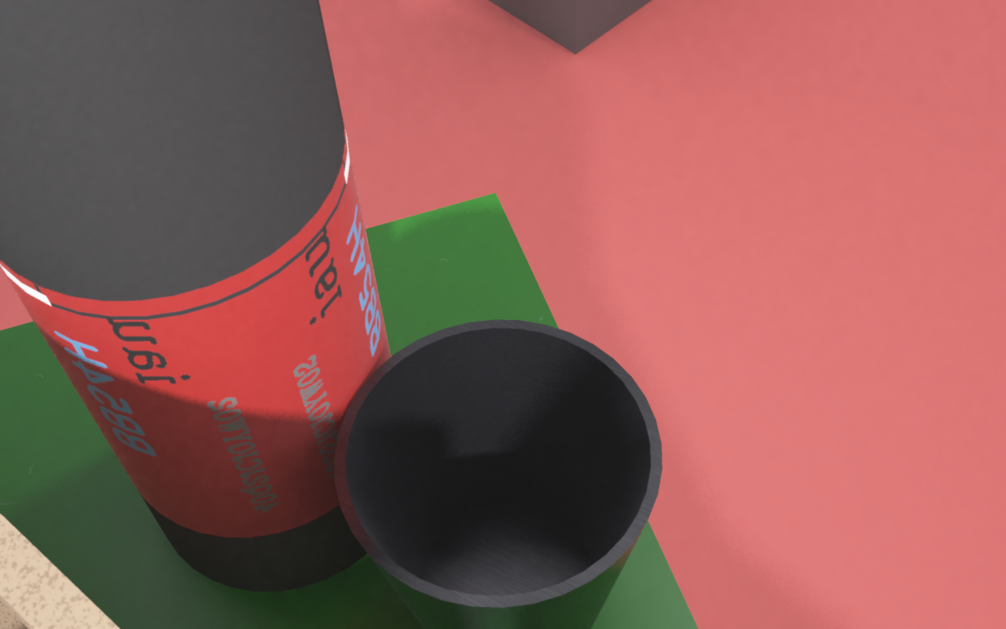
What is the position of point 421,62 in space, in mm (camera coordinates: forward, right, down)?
(1764, -125, -387)

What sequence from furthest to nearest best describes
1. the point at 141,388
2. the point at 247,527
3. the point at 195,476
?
the point at 247,527, the point at 195,476, the point at 141,388

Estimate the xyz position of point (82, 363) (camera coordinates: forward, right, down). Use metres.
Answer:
(0.276, -0.101, 0.012)

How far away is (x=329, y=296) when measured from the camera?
28.2 centimetres

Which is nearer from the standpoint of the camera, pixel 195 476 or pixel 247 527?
pixel 195 476

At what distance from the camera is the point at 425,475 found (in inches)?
14.00

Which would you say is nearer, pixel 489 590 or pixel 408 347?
pixel 408 347

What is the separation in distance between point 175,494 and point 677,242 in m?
1.258

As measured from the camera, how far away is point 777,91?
1.697 metres

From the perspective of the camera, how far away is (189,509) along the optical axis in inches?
12.93

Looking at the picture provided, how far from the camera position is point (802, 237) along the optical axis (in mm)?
1528

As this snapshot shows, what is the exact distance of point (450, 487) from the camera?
369 mm

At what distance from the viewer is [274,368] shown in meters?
0.281

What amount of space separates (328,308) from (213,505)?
7.9 centimetres

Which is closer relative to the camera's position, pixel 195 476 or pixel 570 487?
pixel 195 476

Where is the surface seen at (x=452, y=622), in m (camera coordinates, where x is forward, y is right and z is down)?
(0.298, -0.013, 0.080)

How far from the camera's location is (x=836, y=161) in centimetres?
160.8

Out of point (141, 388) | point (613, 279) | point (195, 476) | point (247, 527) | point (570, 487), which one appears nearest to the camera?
point (141, 388)

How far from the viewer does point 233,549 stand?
347 mm

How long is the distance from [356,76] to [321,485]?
148.8 centimetres

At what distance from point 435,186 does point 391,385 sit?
1301 mm

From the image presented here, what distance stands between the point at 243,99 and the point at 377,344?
116mm

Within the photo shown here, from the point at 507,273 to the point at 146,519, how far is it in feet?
0.527
